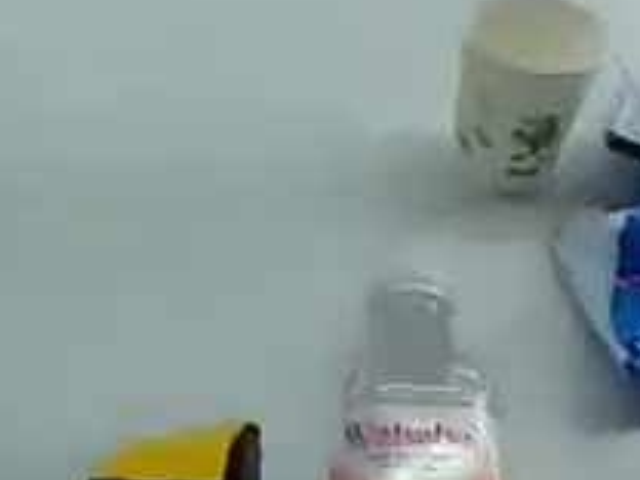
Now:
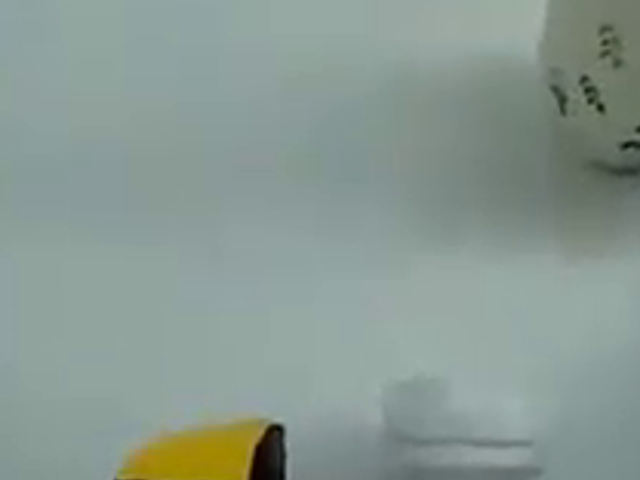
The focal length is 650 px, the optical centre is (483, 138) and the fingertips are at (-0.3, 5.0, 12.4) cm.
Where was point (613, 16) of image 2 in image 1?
[487, 87]
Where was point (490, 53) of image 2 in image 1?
[416, 130]
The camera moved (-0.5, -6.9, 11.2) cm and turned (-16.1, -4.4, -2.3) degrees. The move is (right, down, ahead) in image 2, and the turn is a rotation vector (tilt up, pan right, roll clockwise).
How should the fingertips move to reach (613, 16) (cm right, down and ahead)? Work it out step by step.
Same point in image 1: (487, 87)
Lens distortion: small
Without the rotation = (487, 87) rotated by (16.1, 4.4, 2.3) degrees = (545, -105)
Disparity in y = -105 - 16 = -121 px
Pixels from centre = -105 - 138 = -243 px
Depth = (focal length × move down - pixels from centre × move ahead) / disparity = (650 × (-6.9) - (-243) × 11.2) / (-121) = (-4485 - (-2721.6)) / (-121) = -1763.4 / (-121) = 14.6 cm
Right of the camera = (x - centre x) × depth / focal length = (613 - 483) × 14.6 / 650 = 2.9 cm
Down from the camera = (y - centre y) × depth / focal length = (16 - 138) × 14.6 / 650 = -2.7 cm
From the fingertips = (right, down, depth) - fingertips = (2.9, -2.7, 14.6) - (-0.3, 5.0, 12.4) = (3.2, -7.7, 2.2) cm
Between the fingers? no
